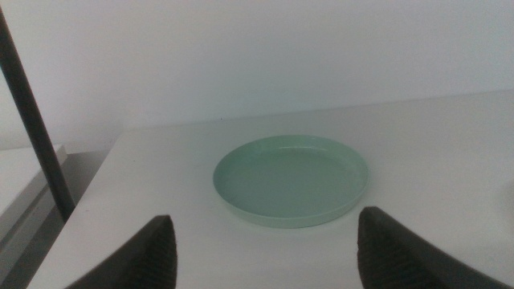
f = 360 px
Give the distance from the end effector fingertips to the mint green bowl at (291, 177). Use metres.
0.352
